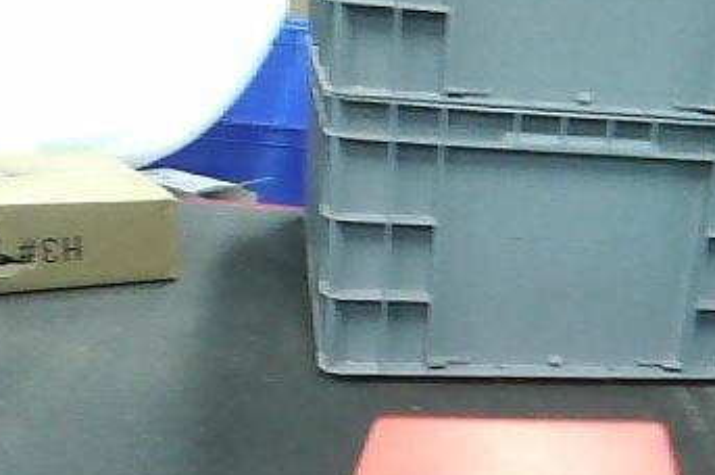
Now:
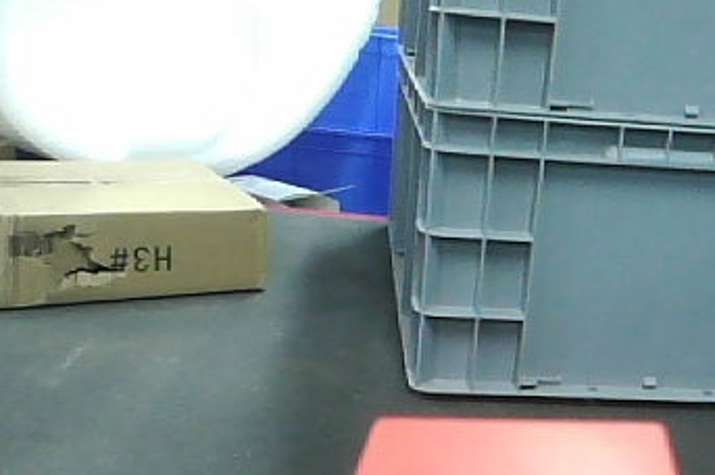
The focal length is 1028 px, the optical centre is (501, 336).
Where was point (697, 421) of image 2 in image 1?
[601, 397]
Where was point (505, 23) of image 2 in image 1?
[399, 13]
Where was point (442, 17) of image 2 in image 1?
[338, 7]
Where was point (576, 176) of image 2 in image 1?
[476, 160]
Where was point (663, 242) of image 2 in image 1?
[562, 224]
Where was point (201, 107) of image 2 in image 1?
[110, 99]
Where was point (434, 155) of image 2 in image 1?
[335, 141]
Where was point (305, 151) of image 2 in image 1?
[220, 143]
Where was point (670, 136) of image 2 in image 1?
[564, 122]
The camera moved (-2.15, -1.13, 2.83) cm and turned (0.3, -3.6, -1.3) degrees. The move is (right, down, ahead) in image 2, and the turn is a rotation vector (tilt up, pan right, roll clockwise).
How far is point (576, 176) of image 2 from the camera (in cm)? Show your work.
Same point in image 1: (476, 160)
Lens distortion: small
Corrected for the turn = (476, 160) rotated by (-0.3, 3.6, 1.3) degrees = (545, 166)
Disparity in x = 545 - 576 = -31 px
Pixels from centre = 545 - 501 = 44 px
Depth = (focal length · move right - pixels from centre · move ahead) / disparity = (1028 · (-2.15) - 44 · 2.83) / (-31) = (-2210.2 - 124.52) / (-31) = -2334.72 / (-31) = 75.3 cm
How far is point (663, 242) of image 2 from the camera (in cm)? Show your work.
Same point in image 1: (562, 224)
Lens distortion: small
Corrected for the turn = (562, 224) rotated by (-0.3, 3.6, 1.3) degrees = (630, 231)
Disparity in x = 630 - 663 = -33 px
Pixels from centre = 630 - 501 = 129 px
Depth = (focal length · move right - pixels from centre · move ahead) / disparity = (1028 · (-2.15) - 129 · 2.83) / (-33) = (-2210.2 - 365.07) / (-33) = -2575.27 / (-33) = 78.0 cm
